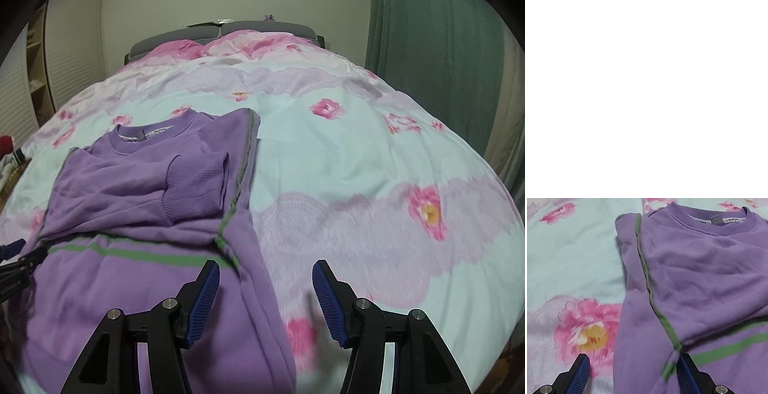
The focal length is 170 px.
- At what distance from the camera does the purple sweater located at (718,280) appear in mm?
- 135 mm.
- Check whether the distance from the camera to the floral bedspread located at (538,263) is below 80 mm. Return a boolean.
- False
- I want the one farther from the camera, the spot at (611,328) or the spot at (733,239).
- The spot at (733,239).
